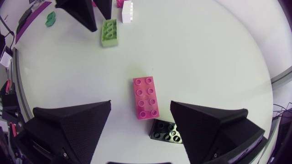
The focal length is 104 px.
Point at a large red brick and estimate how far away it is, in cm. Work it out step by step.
Position in the image: (146, 97)
Edge pixels: (142, 77), (148, 119)
Size in pixels = sqrt((148 - 142)**2 + (119 - 77)**2) = 42 px
Real size ~ 6.2 cm
Distance from the camera = focal length * real size / size in pixels = 104 * 6.2 / 42 = 15.4 cm
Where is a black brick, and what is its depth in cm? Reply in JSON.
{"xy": [166, 131], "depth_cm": 13.1}
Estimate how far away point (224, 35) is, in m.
0.241
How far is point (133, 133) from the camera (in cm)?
14.6
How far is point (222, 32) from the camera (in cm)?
24.6
